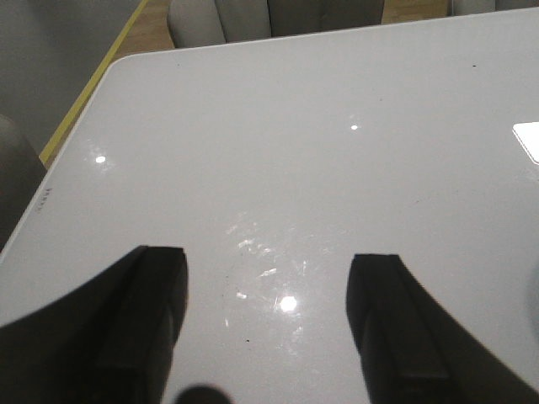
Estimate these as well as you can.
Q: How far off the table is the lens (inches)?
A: about 13.7 in
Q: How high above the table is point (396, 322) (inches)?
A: about 10.5 in
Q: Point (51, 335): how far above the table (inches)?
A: about 11.2 in
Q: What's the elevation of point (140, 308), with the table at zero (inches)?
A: about 10.7 in
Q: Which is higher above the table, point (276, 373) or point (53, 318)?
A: point (53, 318)
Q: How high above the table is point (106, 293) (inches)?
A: about 10.9 in
